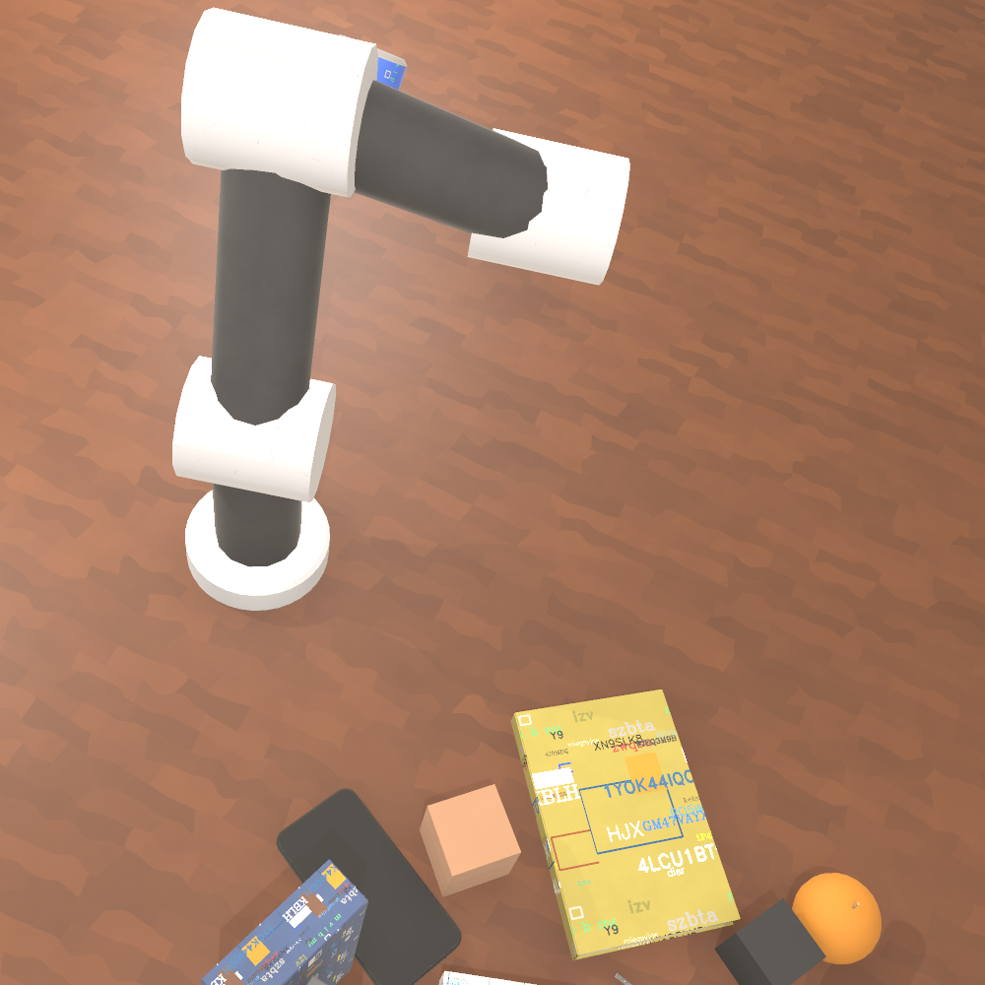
How far is it from the block at x=770, y=949 over to the cube at x=469, y=839? No need to be exact.
~246 millimeters.
From where this photo was taken, how far away is the block at x=770, y=949? No need to be exact.
~862 millimeters.
Compute the depth of the surface at x=67, y=318 in camera coordinates. No need to be exact.
~1170 millimeters.
